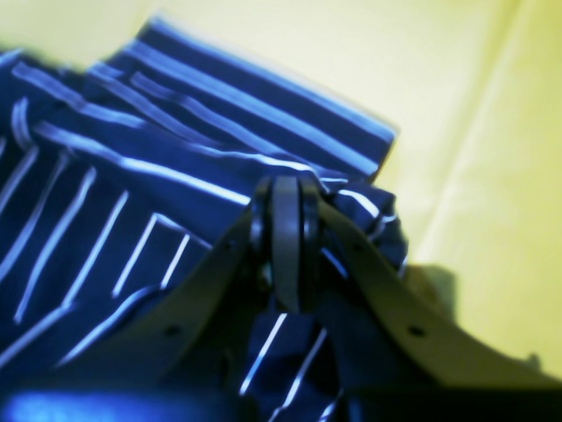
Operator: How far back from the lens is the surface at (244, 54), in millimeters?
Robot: 245 mm
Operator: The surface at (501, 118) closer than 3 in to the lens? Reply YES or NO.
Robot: NO
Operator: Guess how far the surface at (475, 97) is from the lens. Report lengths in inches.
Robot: 8.8 in
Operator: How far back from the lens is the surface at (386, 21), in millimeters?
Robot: 239 mm
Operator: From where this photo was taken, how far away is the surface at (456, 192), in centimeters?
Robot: 21.3 cm
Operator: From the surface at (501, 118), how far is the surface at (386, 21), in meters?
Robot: 0.110 m
